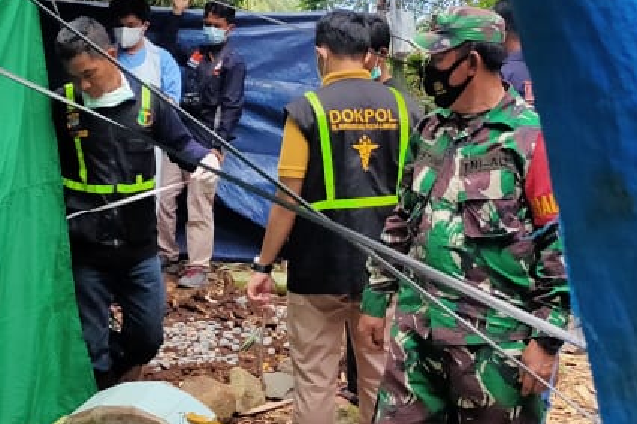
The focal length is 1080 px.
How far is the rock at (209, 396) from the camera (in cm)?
544.5
